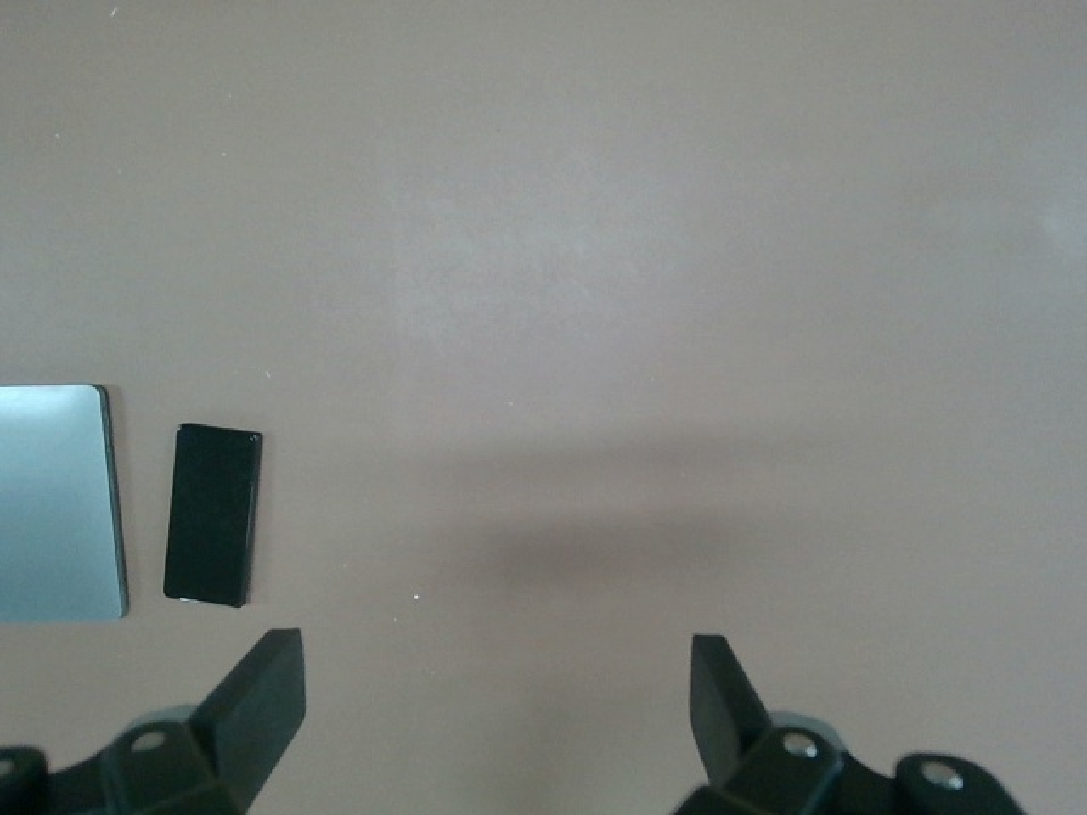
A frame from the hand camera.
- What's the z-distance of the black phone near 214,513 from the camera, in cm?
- About 56.9 cm.
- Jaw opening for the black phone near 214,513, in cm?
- About 7.4 cm.
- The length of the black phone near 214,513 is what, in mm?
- About 155 mm.
